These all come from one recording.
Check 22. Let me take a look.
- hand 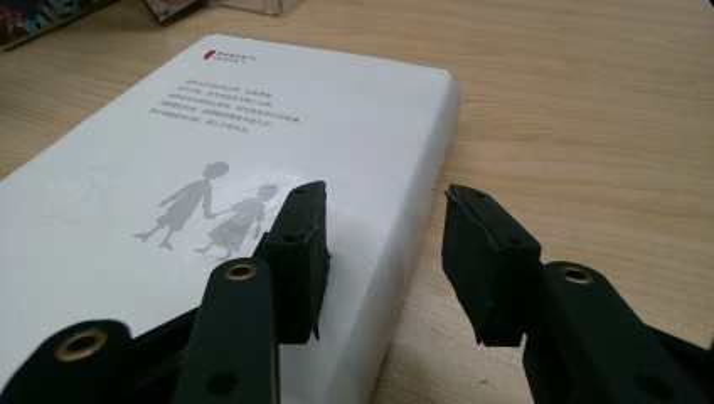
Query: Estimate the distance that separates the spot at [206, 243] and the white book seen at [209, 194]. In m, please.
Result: ~0.021 metres.
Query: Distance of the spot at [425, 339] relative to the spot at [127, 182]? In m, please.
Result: ~0.122 metres.
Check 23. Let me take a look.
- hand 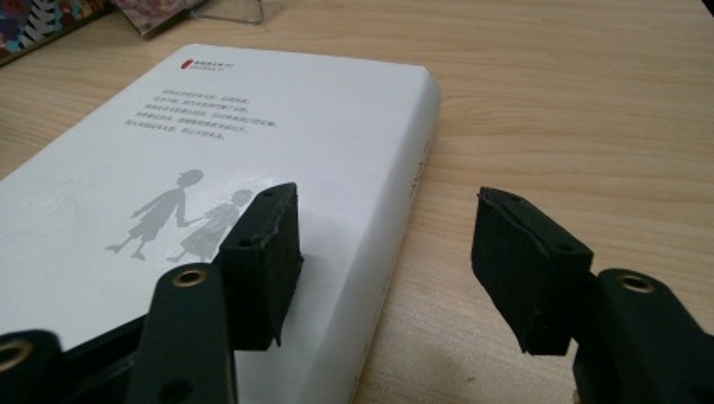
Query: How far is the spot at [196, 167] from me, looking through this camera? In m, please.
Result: ~0.137 metres.
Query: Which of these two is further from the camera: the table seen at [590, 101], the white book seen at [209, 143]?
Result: The table.
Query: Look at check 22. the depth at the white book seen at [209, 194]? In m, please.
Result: ~0.127 metres.
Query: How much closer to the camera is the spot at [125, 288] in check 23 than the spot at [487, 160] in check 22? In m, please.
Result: 0.090 metres.
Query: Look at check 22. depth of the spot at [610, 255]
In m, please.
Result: ~0.153 metres.
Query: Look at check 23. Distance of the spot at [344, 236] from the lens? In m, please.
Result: ~0.113 metres.
